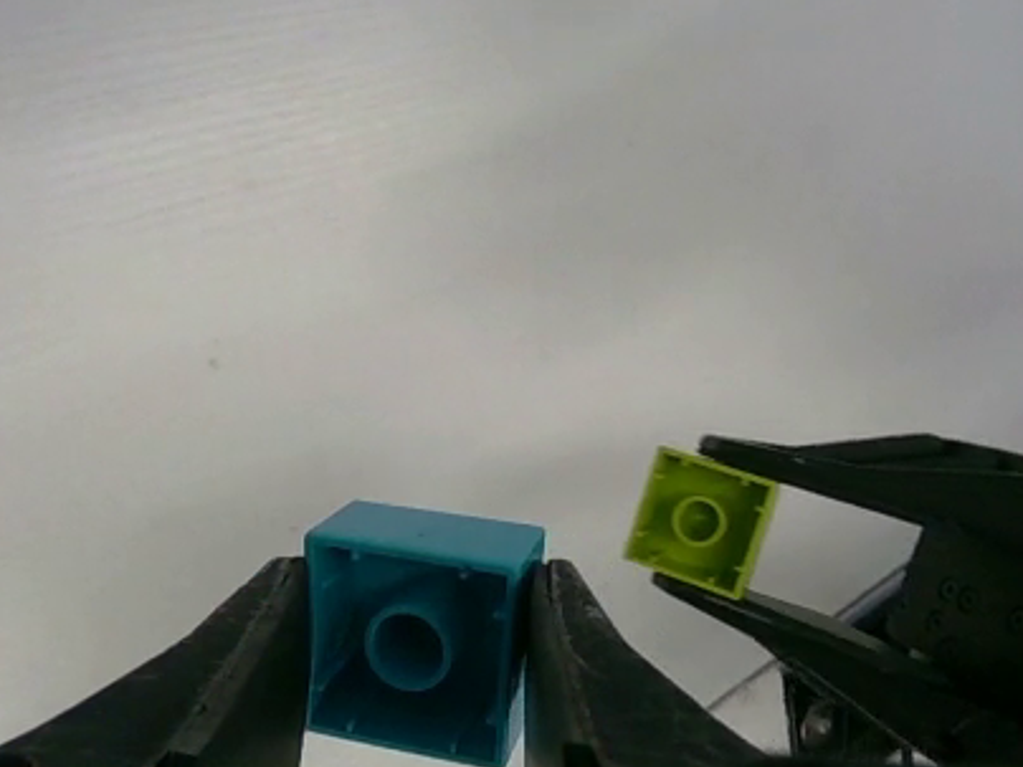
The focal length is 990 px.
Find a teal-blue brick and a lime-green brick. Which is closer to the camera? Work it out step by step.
Teal-blue brick: at (419, 593), depth ≈ 13.9 cm
Lime-green brick: at (707, 512), depth ≈ 25.6 cm
Depths: 13.9 < 25.6
Closer to the camera: teal-blue brick
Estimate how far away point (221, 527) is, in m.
0.346
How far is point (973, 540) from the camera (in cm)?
27.1
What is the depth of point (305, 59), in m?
0.330
